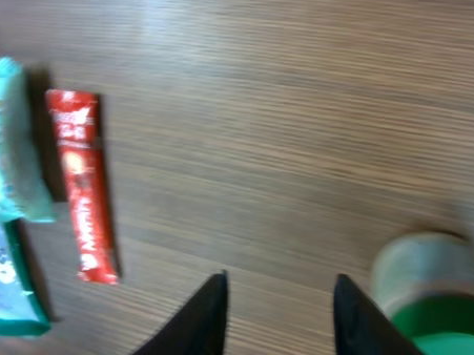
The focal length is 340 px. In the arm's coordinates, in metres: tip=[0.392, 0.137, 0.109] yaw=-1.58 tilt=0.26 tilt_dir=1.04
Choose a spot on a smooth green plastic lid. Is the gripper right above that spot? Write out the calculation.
Smooth green plastic lid: at (455, 325)
Spot straight below the gripper: (325, 166)
Error right in the picture: about 0.059 m
Error up in the picture: about -0.034 m
Picture right, in the arm's axes = (cos(yaw), sin(yaw)) = (cos(-1.58), sin(-1.58)) = (-0.009, -1.000)
Picture up, in the arm's axes = (-sin(yaw), cos(yaw)) = (1.000, -0.009)
Move = error right * picture right + error up * picture up = 0.059 * (-0.009, -1.000) + (-0.034) * (1.000, -0.009) = (-0.035, -0.059) m
Goal = tip + move = (0.392, 0.137) + (-0.035, -0.059) = (0.357, 0.078) m
Distance to move = sqrt((-0.035)^2 + (-0.059)^2) = 0.069 m
Lined up (within 0.02 m)? 0.069 >= 0.02, so no
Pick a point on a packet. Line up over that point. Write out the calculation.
Packet: at (71, 104)
Spot straight below the gripper: (325, 166)
Error right in the picture: about -0.172 m
Error up in the picture: about 0.031 m
Picture right, in the arm's axes = (cos(yaw), sin(yaw)) = (cos(-1.58), sin(-1.58)) = (-0.009, -1.000)
Picture up, in the arm's axes = (-sin(yaw), cos(yaw)) = (1.000, -0.009)
Move = error right * picture right + error up * picture up = -0.172 * (-0.009, -1.000) + 0.031 * (1.000, -0.009) = (0.033, 0.172) m
Goal = tip + move = (0.392, 0.137) + (0.033, 0.172) = (0.425, 0.309) m
Distance to move = sqrt(0.033^2 + 0.172^2) = 0.175 m
Lined up to begin with (within 0.02 m)? 0.175 >= 0.02, so no
